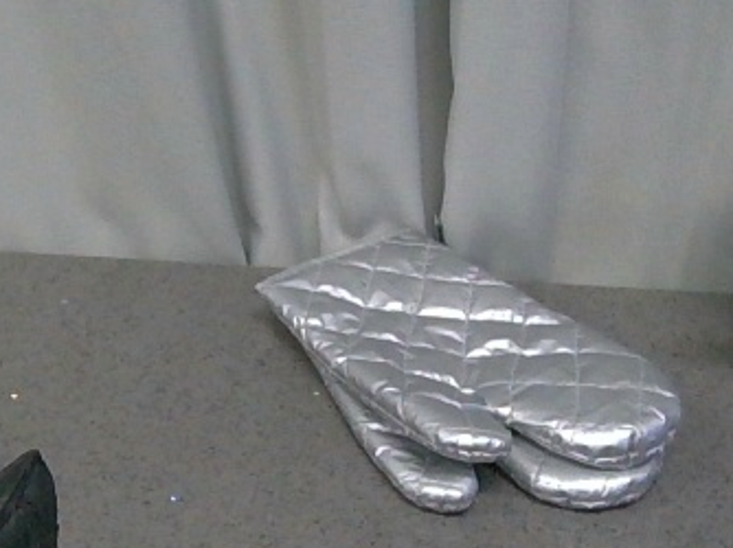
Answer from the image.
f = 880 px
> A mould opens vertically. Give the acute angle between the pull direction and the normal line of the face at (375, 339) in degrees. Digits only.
6
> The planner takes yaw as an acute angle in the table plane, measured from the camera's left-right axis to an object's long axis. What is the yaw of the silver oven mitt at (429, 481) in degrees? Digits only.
47
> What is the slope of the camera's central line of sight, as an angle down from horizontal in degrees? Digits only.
30
